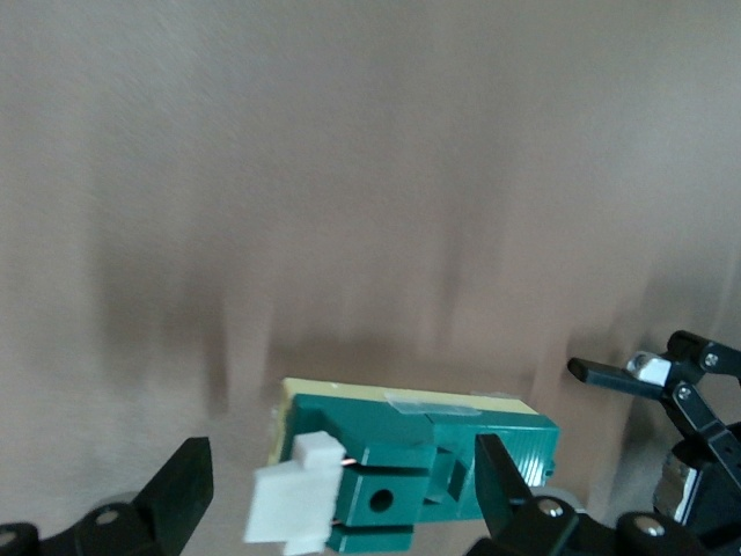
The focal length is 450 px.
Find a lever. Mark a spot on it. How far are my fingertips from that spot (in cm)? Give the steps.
Where the fingertips would meet: at (343, 443), depth ≈ 16.4 cm
Lever: at (295, 503), depth ≈ 13.8 cm
Ahead = object depth − fingertip depth = 13.8 − 16.4 = -2.6 cm
Right of the fingertips ≈ -1.3 cm
Down from the fingertips ≈ 0.9 cm
Straight-line distance = √(ahead² + right² + down²) = √((-2.6)² + (-1.3)² + 0.9²) = 3.0 cm
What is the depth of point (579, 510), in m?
0.26
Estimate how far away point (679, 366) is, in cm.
21.2
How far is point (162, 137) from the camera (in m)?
0.15
